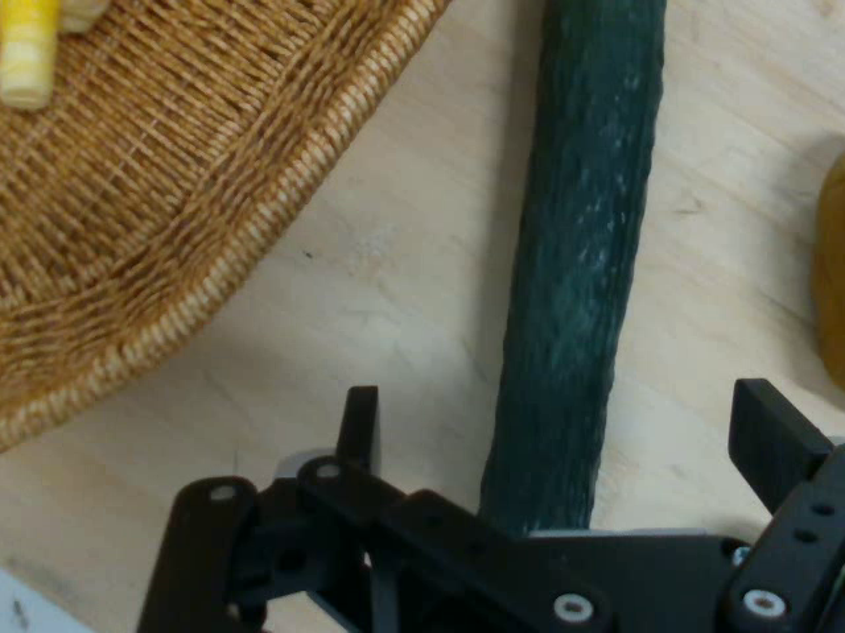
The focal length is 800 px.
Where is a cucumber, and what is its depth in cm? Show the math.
Pixel: (600, 89)
Opposite edges: (516, 258), (632, 273)
Apparent size = √((632 − 516)² + (273 − 258)²) = 117 px
Real size ≈ 3.5 cm
Depth = focal length × real size ÷ apparent size = 800 × 3.5 ÷ 117 = 23.9 cm
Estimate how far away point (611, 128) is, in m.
0.242
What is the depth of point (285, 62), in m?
0.271
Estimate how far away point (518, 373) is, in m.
0.240
